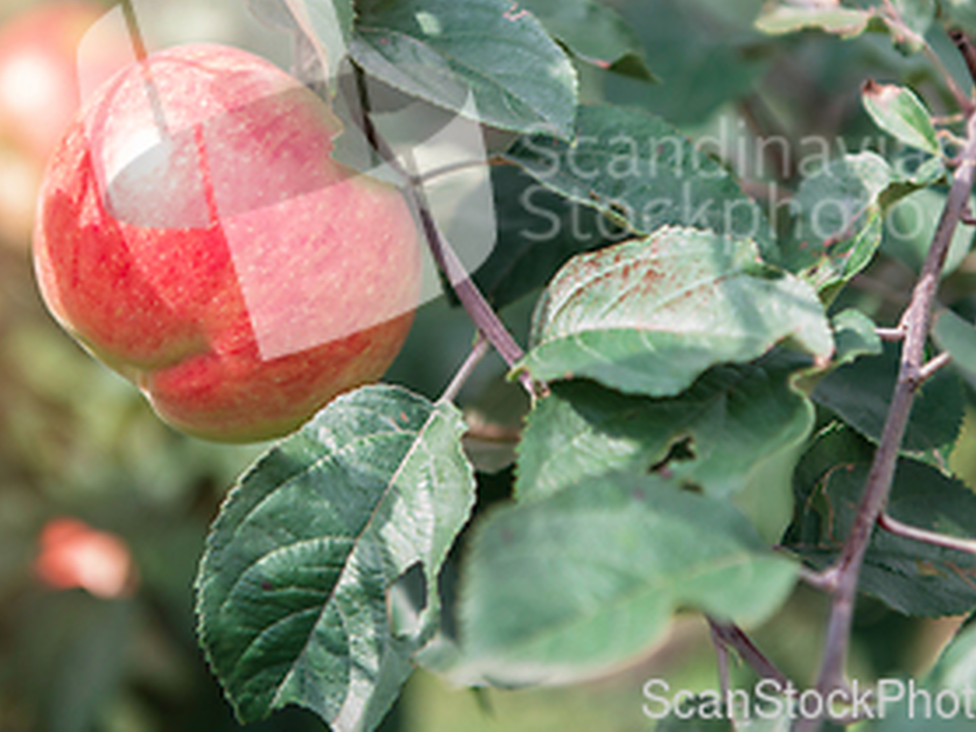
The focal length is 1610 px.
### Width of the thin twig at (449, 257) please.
0.4cm.

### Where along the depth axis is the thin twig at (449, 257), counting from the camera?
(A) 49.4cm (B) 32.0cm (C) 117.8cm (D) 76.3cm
B

